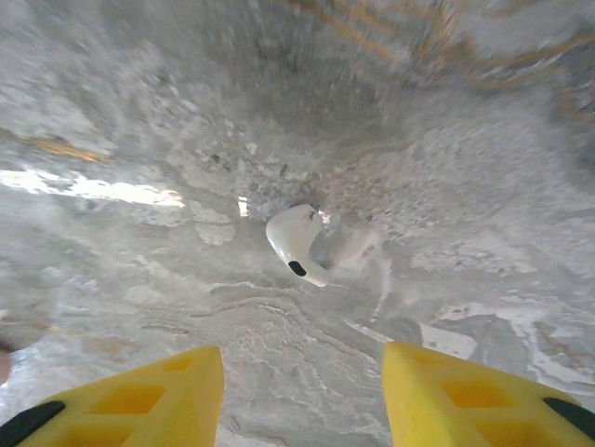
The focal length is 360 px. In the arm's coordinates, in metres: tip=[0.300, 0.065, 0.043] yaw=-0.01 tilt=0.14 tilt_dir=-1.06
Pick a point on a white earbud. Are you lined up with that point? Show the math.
White earbud: pixel (292, 232)
Going straight down, the gripper lands at: (294, 274)
Error right in the image ~ 0.000 m
Error up in the image ~ 0.021 m
Image right, in the arm's axes = (cos(yaw), sin(yaw)) = (cos(-0.01), sin(-0.01)) = (1.000, -0.010)
Image up, in the arm's axes = (-sin(yaw), cos(yaw)) = (0.010, 1.000)
Move = error right * image right + error up * image up = 0.000 * (1.000, -0.010) + 0.021 * (0.010, 1.000) = (0.000, 0.021) m
Goal = tip + move = (0.300, 0.065) + (0.000, 0.021) = (0.300, 0.086) m
Distance to move = sqrt(0.000**2 + 0.021**2) = 0.021 m
Lined up (within 0.02 m)? 0.021 >= 0.02, so no
